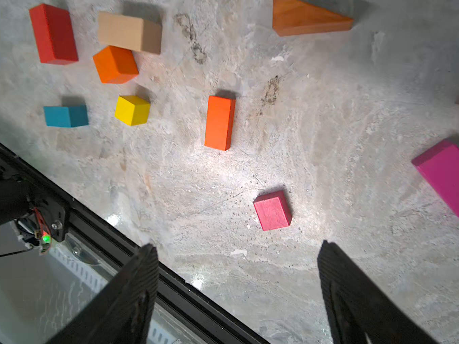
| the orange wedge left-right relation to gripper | Right. |
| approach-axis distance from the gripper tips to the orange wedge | 141 mm. |
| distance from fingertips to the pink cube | 137 mm. |
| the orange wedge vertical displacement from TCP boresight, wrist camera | 92 mm up. |
